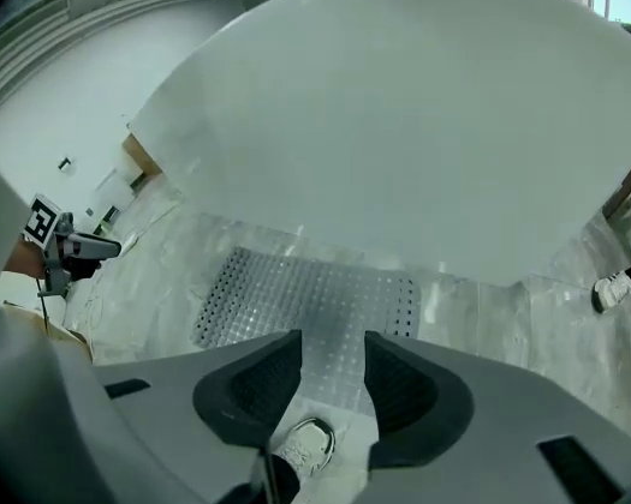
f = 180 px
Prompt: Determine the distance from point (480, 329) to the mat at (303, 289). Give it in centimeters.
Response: 50.2cm

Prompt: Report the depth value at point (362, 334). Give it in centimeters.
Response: 43.5cm

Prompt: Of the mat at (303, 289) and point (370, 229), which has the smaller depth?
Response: point (370, 229)

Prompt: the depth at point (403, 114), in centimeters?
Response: 20.2cm

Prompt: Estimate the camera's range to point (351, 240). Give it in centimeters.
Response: 53.0cm

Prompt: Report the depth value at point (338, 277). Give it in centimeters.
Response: 53.4cm

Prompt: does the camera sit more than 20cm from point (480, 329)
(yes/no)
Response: yes

